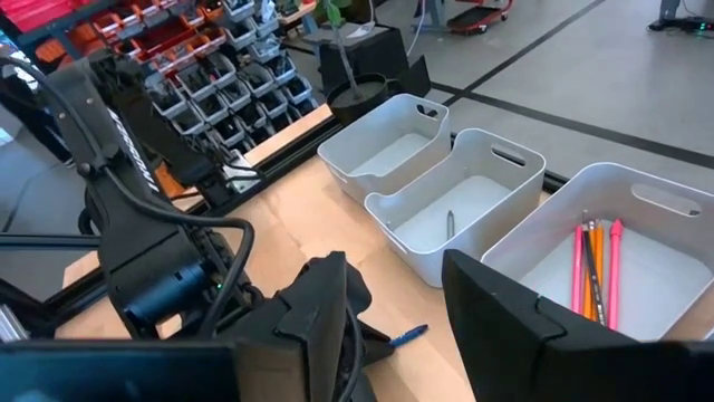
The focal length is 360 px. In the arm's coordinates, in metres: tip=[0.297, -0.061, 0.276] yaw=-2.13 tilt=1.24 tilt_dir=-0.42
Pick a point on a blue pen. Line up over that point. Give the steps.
Blue pen: at (413, 334)
Spot straight below the gripper: below the picture
Gap right in the picture ≈ -0.055 m
Gap up in the picture ≈ 0.134 m
Picture right, in the arm's axes = (cos(yaw), sin(yaw)) = (cos(-2.13), sin(-2.13)) = (-0.531, -0.848)
Picture up, in the arm's axes = (-sin(yaw), cos(yaw)) = (0.848, -0.531)
Move = gap right · picture right + gap up · picture up = -0.055 · (-0.531, -0.848) + 0.134 · (0.848, -0.531) = (0.143, -0.025) m
Goal = tip + move = (0.297, -0.061) + (0.143, -0.025) = (0.440, -0.086) m
Length of the move = √(0.143² + (-0.025)²) = 0.145 m
Lined up before moving (within 0.02 m)? 0.145 ≥ 0.02, so no
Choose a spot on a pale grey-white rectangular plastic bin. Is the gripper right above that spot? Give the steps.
Pale grey-white rectangular plastic bin: at (667, 235)
Spot straight below the gripper: below the picture
Gap right in the picture ≈ 0.221 m
Gap up in the picture ≈ 0.184 m
Picture right, in the arm's axes = (cos(yaw), sin(yaw)) = (cos(-2.13), sin(-2.13)) = (-0.531, -0.848)
Picture up, in the arm's axes = (-sin(yaw), cos(yaw)) = (0.848, -0.531)
Move = gap right · picture right + gap up · picture up = 0.221 · (-0.531, -0.848) + 0.184 · (0.848, -0.531) = (0.039, -0.285) m
Goal = tip + move = (0.297, -0.061) + (0.039, -0.285) = (0.336, -0.346) m
Length of the move = √(0.039² + (-0.285)²) = 0.288 m
Lined up (within 0.02 m)? 0.288 ≥ 0.02, so no
